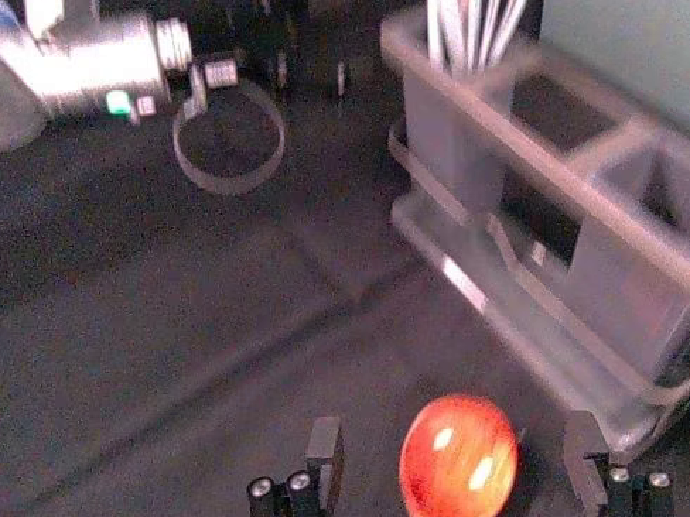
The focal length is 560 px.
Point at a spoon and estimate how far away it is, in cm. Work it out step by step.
Pixel: (457, 473)
Endpoints: (399, 470), (519, 470)
Span in pixels = 519 - 399 = 120 px
Actual span ≈ 6.3 cm
Depth = focal length * actual span / span in pixels = 560 * 6.3 / 120 = 29.4 cm
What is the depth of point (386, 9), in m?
0.672
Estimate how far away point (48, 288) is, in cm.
41.8
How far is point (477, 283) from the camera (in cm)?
39.2
